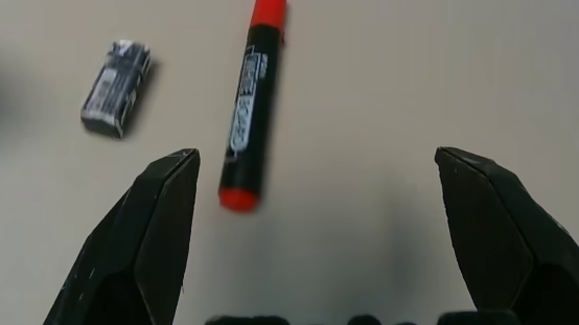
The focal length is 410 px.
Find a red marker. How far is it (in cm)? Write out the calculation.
Location: (240, 189)
Edges: (237, 94), (272, 100)
Span in the image = sqrt((272 - 237)**2 + (100 - 94)**2) = 36 px
Physical span ~ 1.7 cm
Distance = focal length * physical span / span in the image = 410 * 1.7 / 36 = 19.4 cm
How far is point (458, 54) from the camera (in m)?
0.251
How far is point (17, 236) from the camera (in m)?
0.158
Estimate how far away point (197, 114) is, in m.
0.196
